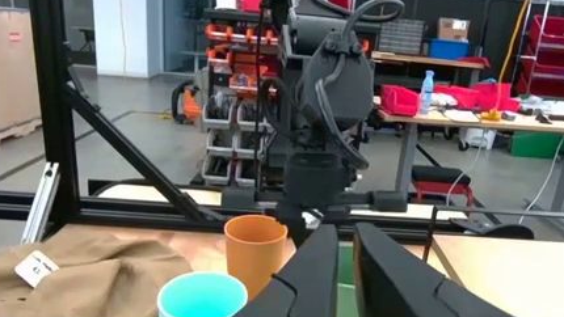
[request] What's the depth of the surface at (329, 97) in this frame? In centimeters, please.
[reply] 36.1
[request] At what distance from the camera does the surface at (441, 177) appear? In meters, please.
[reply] 2.614
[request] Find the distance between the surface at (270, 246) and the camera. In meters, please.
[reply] 0.505
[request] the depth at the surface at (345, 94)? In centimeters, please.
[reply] 36.3
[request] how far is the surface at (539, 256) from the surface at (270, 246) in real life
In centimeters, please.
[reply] 28.9
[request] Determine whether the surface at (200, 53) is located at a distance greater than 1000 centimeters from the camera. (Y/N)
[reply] N
